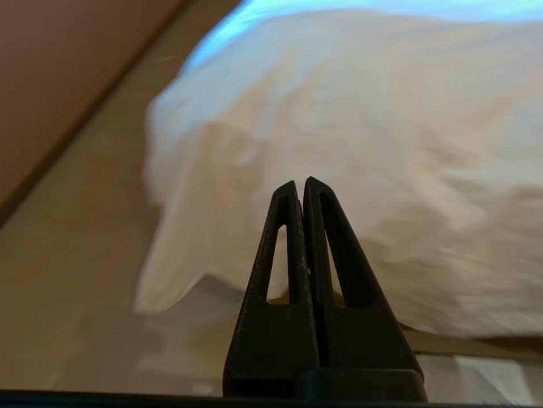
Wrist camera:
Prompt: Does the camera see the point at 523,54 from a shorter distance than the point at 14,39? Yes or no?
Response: Yes.

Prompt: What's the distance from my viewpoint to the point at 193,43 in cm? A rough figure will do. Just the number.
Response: 177

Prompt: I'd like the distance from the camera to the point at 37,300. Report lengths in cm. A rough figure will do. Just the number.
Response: 91

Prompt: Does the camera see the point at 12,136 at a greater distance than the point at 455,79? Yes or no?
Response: Yes.

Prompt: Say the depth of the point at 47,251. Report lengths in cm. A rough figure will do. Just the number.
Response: 99

